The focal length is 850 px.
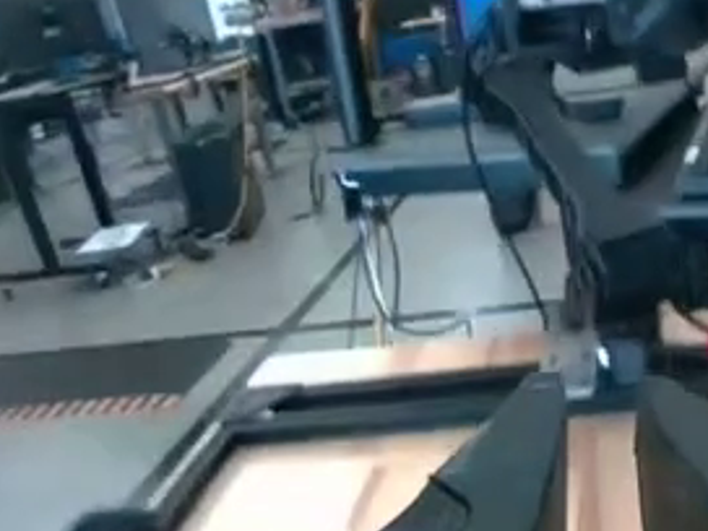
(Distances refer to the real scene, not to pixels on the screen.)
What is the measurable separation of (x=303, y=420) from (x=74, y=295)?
3.725m

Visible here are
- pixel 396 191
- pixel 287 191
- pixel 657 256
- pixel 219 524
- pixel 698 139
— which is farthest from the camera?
pixel 287 191

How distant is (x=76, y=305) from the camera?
4.142m

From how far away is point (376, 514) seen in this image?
0.659 m

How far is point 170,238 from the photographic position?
178.72 inches

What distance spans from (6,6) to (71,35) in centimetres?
30.9

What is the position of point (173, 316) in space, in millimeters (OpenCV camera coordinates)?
(-727, 212, 3739)

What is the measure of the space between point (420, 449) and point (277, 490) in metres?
0.122

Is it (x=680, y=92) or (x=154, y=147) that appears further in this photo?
(x=154, y=147)

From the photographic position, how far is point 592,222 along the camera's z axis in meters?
0.654

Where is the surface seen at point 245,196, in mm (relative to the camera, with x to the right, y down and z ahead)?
(-522, -352, 4501)

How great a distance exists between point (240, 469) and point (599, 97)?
68.2 cm

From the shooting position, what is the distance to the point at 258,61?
5.407m

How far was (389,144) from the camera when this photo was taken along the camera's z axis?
1.266 metres

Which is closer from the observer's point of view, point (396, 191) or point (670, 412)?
point (670, 412)

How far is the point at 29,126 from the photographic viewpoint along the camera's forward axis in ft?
14.416

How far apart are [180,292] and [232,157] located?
2.639ft

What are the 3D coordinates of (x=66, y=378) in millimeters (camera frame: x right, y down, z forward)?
(-1040, 423, 3407)

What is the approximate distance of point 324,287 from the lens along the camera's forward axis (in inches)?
143.05

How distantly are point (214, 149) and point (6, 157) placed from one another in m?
0.925

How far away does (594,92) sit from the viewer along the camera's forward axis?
1134 millimetres

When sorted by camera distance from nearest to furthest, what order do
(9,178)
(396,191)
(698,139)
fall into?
(698,139), (396,191), (9,178)

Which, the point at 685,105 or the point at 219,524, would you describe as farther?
the point at 685,105
